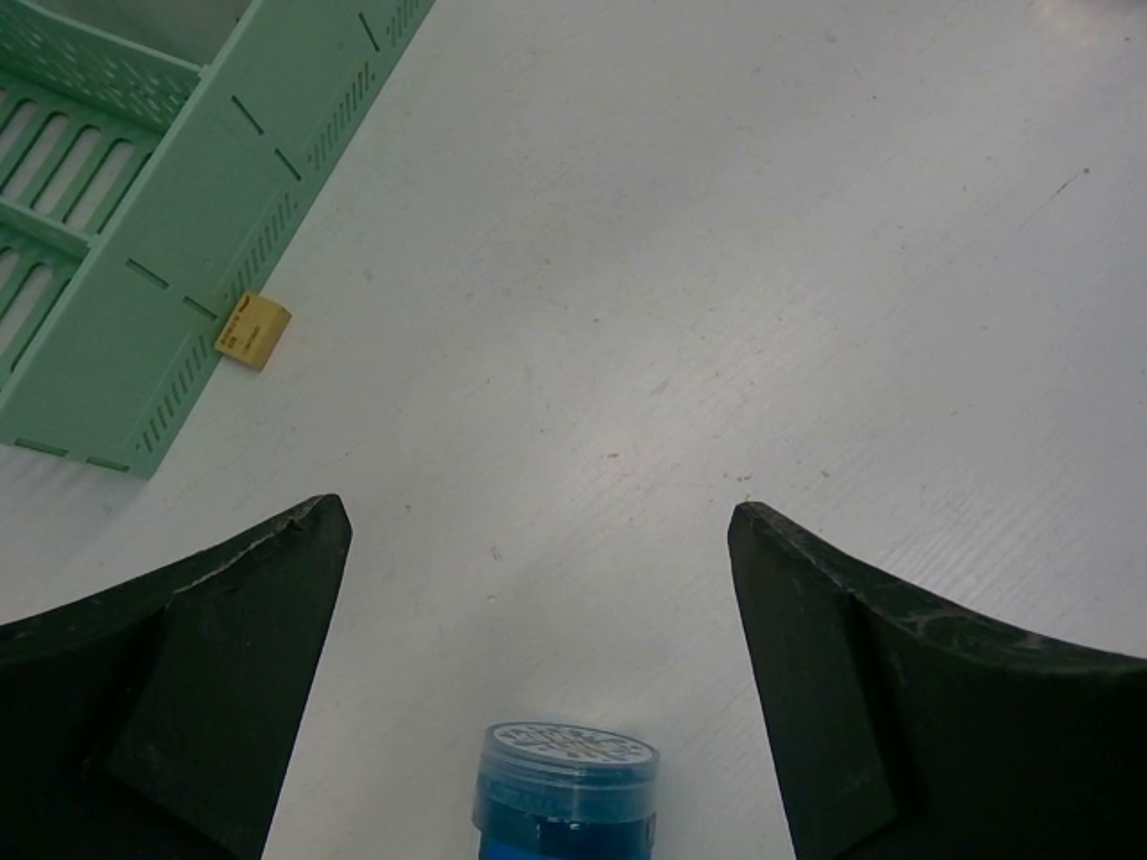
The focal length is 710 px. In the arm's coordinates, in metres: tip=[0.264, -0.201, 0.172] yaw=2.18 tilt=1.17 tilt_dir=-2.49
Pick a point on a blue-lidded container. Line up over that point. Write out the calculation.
Blue-lidded container: at (567, 792)
Spot straight below the gripper: (588, 579)
Offset right in the picture ≈ -0.003 m
Offset up in the picture ≈ -0.072 m
Picture right, in the arm's axes = (cos(yaw), sin(yaw)) = (cos(2.18), sin(2.18)) = (-0.572, 0.820)
Picture up, in the arm's axes = (-sin(yaw), cos(yaw)) = (-0.820, -0.572)
Move = offset right × picture right + offset up × picture up = -0.003 × (-0.572, 0.820) + (-0.072) × (-0.820, -0.572) = (0.061, 0.039) m
New position = tip + move = (0.264, -0.201) + (0.061, 0.039) = (0.325, -0.162) m
Distance to move = √(0.061² + 0.039²) = 0.072 m
Lined up before the move (within 0.02 m)? 0.072 ≥ 0.02, so no
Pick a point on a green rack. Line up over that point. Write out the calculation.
Green rack: at (162, 178)
Spot straight below the gripper: (588, 579)
Offset right in the picture ≈ -0.159 m
Offset up in the picture ≈ 0.145 m
Picture right, in the arm's axes = (cos(yaw), sin(yaw)) = (cos(2.18), sin(2.18)) = (-0.572, 0.820)
Picture up, in the arm's axes = (-sin(yaw), cos(yaw)) = (-0.820, -0.572)
Move = offset right × picture right + offset up × picture up = -0.159 × (-0.572, 0.820) + 0.145 × (-0.820, -0.572) = (-0.028, -0.213) m
New position = tip + move = (0.264, -0.201) + (-0.028, -0.213) = (0.236, -0.414) m
Distance to move = √((-0.028)² + (-0.213)²) = 0.215 m
Lined up before the move (within 0.02 m)? 0.215 ≥ 0.02, so no
